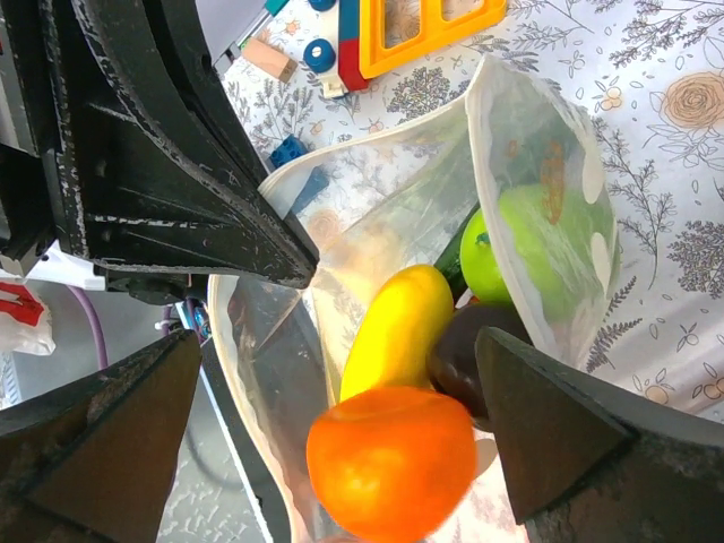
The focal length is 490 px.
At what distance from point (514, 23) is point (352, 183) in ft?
0.623

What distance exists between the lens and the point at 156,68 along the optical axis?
0.415 ft

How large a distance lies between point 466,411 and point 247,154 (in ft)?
0.479

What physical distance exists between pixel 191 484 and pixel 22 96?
475mm

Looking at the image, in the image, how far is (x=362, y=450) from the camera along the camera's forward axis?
193 mm

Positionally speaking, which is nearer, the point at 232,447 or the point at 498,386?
the point at 498,386

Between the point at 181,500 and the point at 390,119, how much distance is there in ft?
1.441

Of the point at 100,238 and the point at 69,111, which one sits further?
the point at 100,238

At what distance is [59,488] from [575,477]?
0.086 metres

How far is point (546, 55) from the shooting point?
39.3 cm

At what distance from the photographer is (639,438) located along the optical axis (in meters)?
0.069

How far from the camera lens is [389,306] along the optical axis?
0.932ft

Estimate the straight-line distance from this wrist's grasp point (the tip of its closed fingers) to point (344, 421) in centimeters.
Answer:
7.5

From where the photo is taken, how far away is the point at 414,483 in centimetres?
18.8

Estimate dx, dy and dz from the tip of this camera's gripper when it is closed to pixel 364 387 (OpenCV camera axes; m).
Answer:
(0.009, 0.045, 0.124)

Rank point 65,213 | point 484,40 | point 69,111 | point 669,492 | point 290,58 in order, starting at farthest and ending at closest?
1. point 290,58
2. point 484,40
3. point 65,213
4. point 69,111
5. point 669,492

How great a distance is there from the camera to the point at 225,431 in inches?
19.05

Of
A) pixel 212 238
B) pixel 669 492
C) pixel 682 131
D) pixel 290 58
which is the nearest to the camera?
pixel 669 492

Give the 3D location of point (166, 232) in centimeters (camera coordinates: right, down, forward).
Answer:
(-6.9, -1.4, 16.9)

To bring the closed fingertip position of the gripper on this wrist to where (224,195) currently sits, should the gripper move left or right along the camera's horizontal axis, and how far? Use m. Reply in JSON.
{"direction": "left", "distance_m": 0.036}

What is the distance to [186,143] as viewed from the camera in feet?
0.454

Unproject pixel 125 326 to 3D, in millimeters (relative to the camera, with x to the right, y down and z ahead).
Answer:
(-297, 69, 595)

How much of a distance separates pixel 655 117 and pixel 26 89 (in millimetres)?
375

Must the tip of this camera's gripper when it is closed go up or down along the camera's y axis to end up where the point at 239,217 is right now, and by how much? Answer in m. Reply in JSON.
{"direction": "up", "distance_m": 0.038}

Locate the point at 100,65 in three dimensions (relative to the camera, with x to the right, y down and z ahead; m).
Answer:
(-0.062, -0.049, 0.113)

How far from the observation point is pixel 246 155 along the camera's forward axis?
0.529 feet

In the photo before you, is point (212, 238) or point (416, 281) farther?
point (416, 281)
